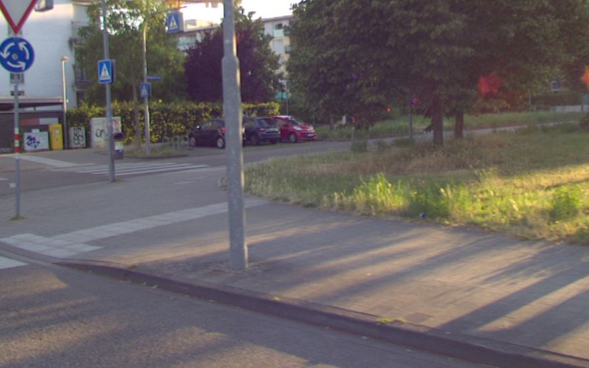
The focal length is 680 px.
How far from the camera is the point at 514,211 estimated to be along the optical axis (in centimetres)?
922

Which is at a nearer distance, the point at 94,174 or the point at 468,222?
the point at 468,222

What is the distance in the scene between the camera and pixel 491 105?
15.4m

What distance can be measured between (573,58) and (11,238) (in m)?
11.9

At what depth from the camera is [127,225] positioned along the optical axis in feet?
33.4

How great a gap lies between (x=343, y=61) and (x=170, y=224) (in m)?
7.12

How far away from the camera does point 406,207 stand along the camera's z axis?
9395mm

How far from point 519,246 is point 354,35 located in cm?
873

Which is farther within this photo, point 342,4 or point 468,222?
point 342,4

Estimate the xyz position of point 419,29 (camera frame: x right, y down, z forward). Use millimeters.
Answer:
(2654, -3198, 14388)

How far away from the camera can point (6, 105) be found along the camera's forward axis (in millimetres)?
32830

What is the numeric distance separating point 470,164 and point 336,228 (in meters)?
8.21

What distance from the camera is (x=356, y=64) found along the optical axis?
51.4ft

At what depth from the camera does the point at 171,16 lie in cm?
2744

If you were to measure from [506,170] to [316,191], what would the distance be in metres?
5.43

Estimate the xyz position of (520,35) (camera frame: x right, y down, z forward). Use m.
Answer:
(5.02, -3.22, 15.21)

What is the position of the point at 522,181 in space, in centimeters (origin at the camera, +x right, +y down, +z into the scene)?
(427, -5, 1303)

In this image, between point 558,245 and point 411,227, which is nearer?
point 558,245

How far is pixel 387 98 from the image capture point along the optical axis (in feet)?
52.9

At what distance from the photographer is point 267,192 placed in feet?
40.9

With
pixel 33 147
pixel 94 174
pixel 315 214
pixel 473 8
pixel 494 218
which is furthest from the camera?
pixel 33 147

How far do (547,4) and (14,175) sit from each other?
63.0ft

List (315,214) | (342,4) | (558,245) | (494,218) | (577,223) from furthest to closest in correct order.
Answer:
1. (342,4)
2. (315,214)
3. (494,218)
4. (577,223)
5. (558,245)
